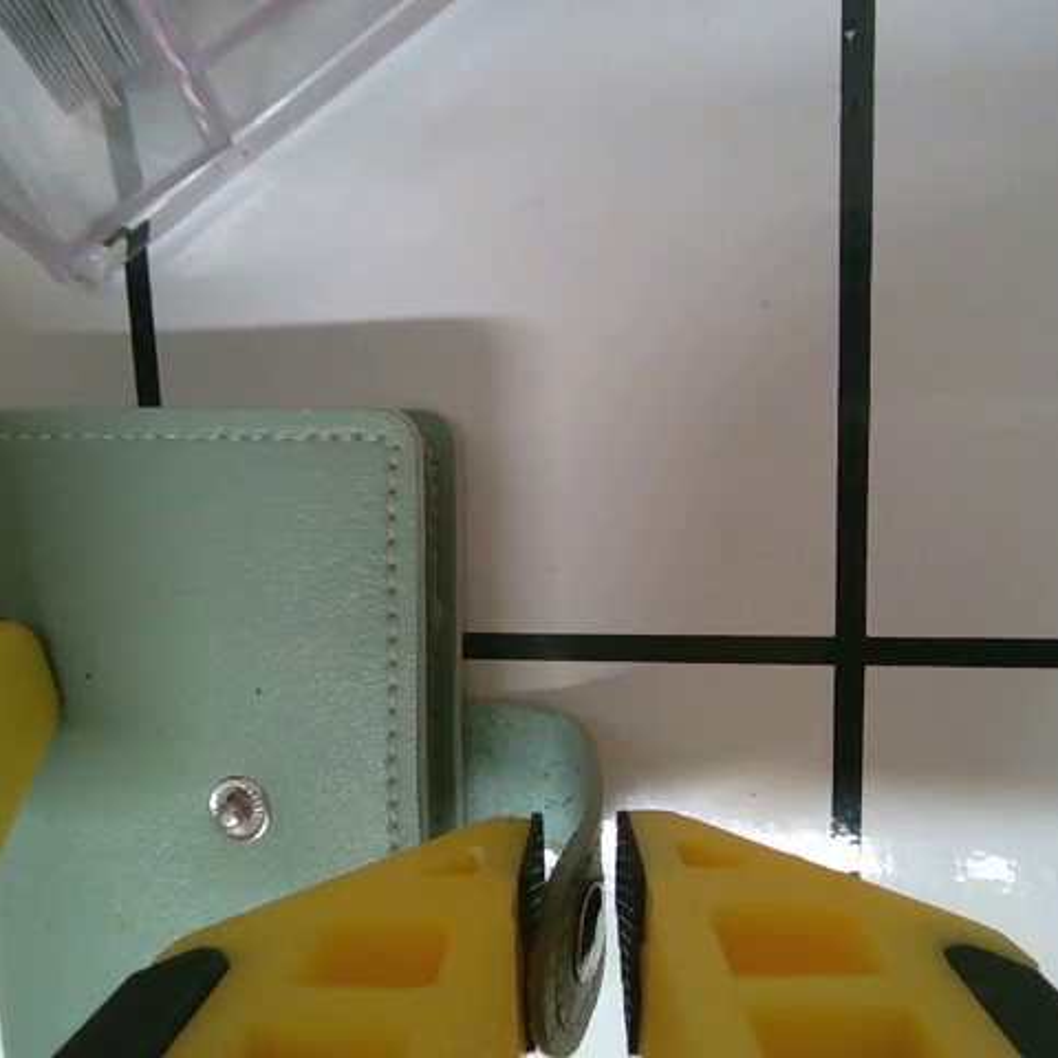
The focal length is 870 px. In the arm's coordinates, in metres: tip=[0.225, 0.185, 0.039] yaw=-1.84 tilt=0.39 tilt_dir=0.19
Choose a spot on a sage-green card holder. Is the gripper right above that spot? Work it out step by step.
Sage-green card holder: pixel (232, 578)
Going straight down, the gripper lands at: (618, 754)
Error right in the image ≈ -0.047 m
Error up in the image ≈ 0.028 m
Image right, in the arm's axes = (cos(yaw), sin(yaw)) = (cos(-1.84), sin(-1.84)) = (-0.266, -0.964)
Image up, in the arm's axes = (-sin(yaw), cos(yaw)) = (0.964, -0.266)
Move = error right · image right + error up · image up = -0.047 · (-0.266, -0.964) + 0.028 · (0.964, -0.266) = (0.039, 0.038) m
Goal = tip + move = (0.225, 0.185) + (0.039, 0.038) = (0.264, 0.223) m
Distance to move = √(0.039² + 0.038²) = 0.054 m
Lined up (within 0.02 m)? 0.054 ≥ 0.02, so no
